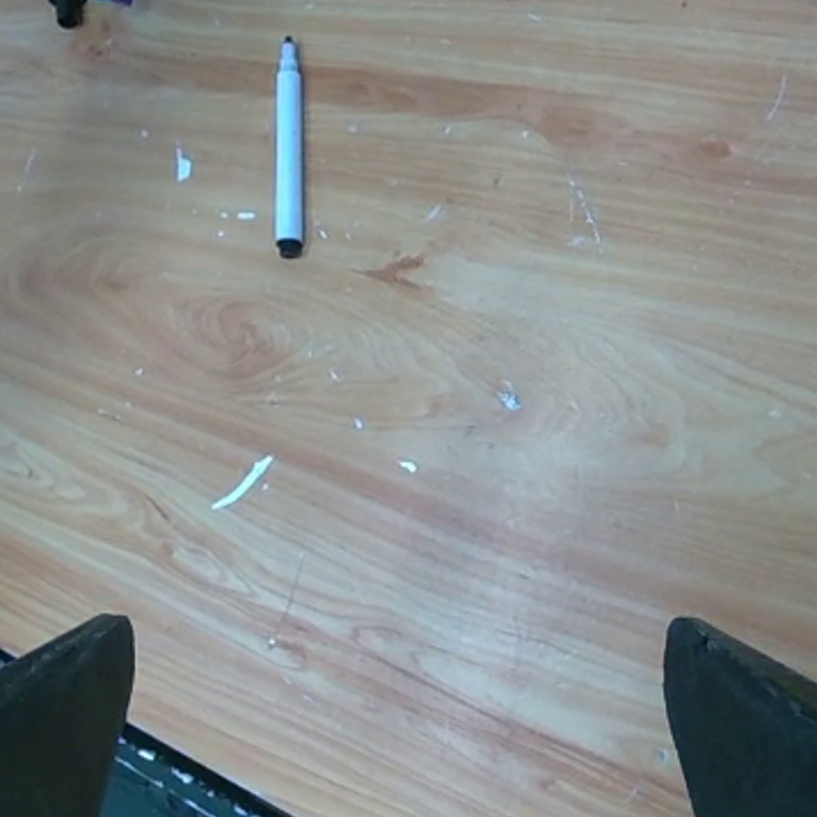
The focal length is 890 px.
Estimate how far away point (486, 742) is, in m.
0.299
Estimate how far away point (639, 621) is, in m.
0.278
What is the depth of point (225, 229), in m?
0.356
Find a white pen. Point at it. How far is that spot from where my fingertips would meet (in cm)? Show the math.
Where the fingertips would meet: pixel (364, 635), depth: about 14.9 cm
White pen: pixel (289, 78), depth: about 33.7 cm
Forward = object depth - fingertip depth = 33.7 - 14.9 = 18.8 cm
Right of the fingertips: about -3.7 cm
Down from the fingertips: about -18.7 cm
Straight-line distance = sqrt(forward^2 + right^2 + down^2) = sqrt(18.8^2 + (-3.7)^2 + (-18.7)^2) = 26.8 cm
